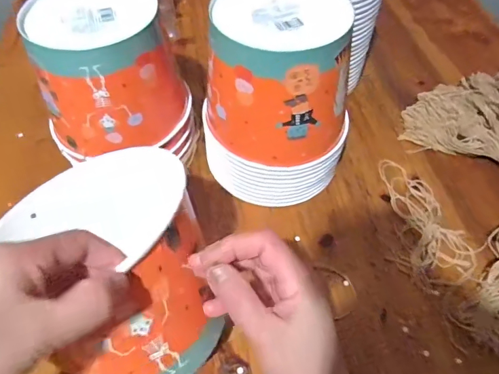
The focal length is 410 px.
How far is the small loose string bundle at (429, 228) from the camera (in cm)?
46.9
